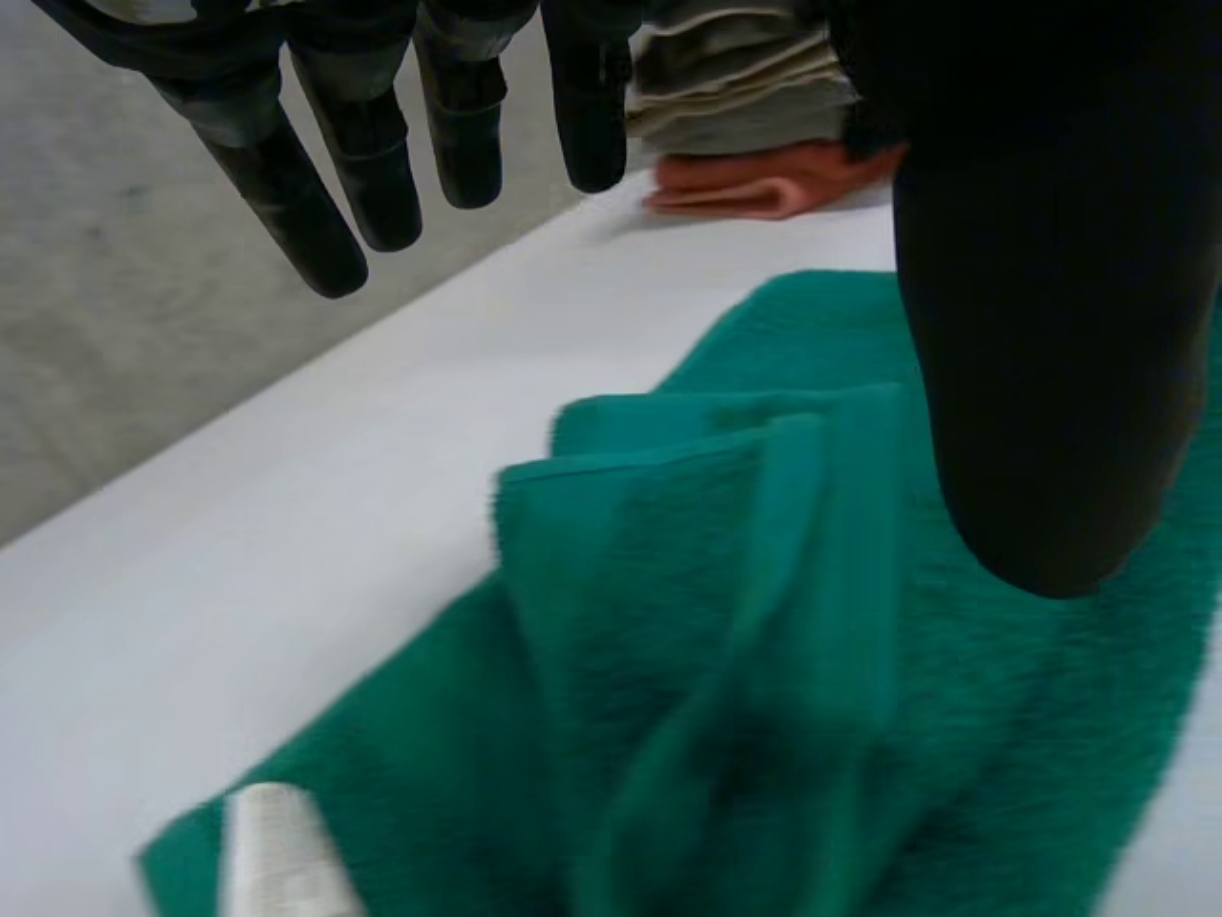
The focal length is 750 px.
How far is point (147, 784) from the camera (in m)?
0.26
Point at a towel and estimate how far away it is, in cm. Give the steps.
Location: (795, 180)
Opposite edges: (772, 151), (779, 218)
Apparent size = sqrt((779 - 772)^2 + (218 - 151)^2) = 67 px
Real size: about 4.9 cm
Depth = focal length * real size / apparent size = 750 * 4.9 / 67 = 54.9 cm
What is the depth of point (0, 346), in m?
0.48
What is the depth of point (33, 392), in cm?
49.5
